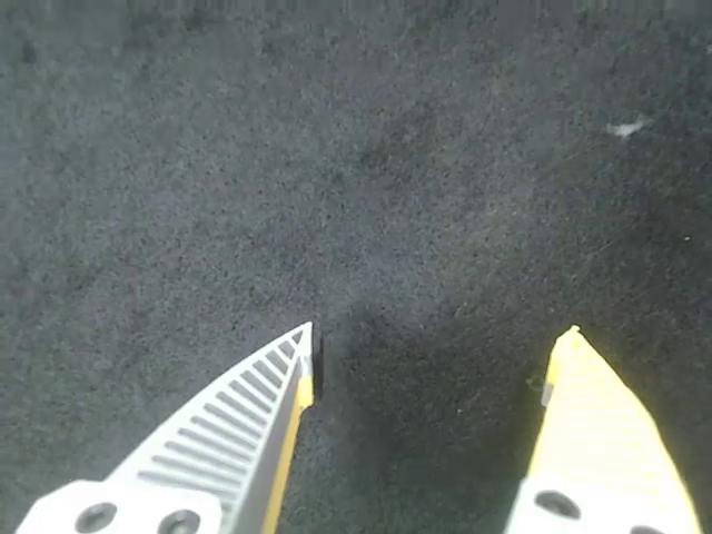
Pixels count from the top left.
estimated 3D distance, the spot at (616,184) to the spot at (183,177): 0.113 metres
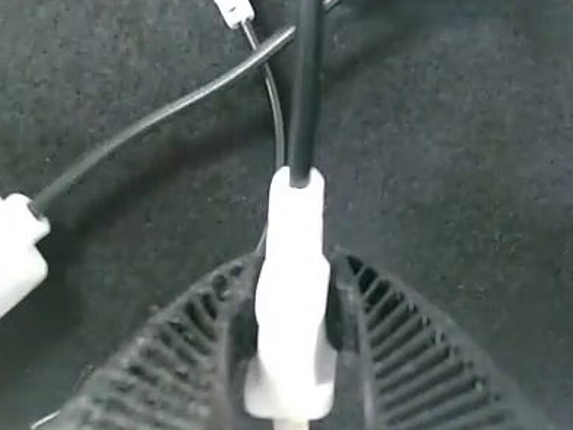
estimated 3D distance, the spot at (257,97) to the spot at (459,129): 0.053 metres
